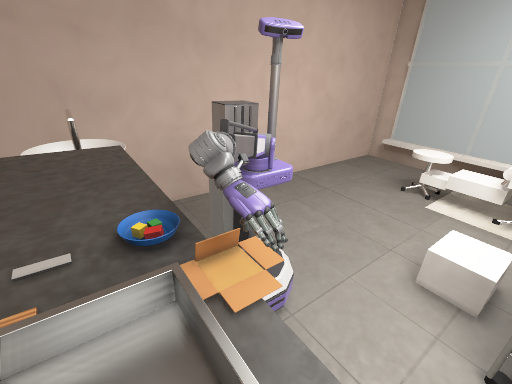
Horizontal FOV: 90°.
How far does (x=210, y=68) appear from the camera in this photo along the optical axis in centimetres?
266.0

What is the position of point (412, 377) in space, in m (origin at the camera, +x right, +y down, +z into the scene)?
(0.791, 0.938, 1.301)

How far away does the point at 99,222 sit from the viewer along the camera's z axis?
2.862 ft

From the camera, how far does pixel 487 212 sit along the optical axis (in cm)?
300.0

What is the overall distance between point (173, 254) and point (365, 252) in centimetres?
193.3

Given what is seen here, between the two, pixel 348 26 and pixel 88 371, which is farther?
pixel 348 26

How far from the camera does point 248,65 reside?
290.1 centimetres

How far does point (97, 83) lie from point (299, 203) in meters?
2.286

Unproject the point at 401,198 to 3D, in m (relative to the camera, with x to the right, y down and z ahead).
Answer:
(1.857, 0.083, 3.285)

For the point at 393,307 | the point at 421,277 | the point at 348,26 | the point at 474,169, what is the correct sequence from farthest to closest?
1. the point at 474,169
2. the point at 348,26
3. the point at 421,277
4. the point at 393,307

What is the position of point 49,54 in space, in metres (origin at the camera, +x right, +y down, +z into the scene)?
(-1.535, -1.022, 1.913)

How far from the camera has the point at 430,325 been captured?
158.5 cm

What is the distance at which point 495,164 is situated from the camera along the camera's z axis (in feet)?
11.314

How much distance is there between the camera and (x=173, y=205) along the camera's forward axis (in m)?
1.005

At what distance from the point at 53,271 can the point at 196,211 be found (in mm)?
2100

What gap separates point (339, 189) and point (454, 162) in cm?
208.5

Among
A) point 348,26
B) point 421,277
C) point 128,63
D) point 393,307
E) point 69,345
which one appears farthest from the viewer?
point 348,26

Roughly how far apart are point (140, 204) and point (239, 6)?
2.527 m

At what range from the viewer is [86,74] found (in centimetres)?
208.2

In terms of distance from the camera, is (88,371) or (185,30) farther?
(185,30)

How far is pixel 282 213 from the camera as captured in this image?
279.3 centimetres

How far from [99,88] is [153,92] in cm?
44.1

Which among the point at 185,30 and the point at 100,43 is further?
the point at 185,30
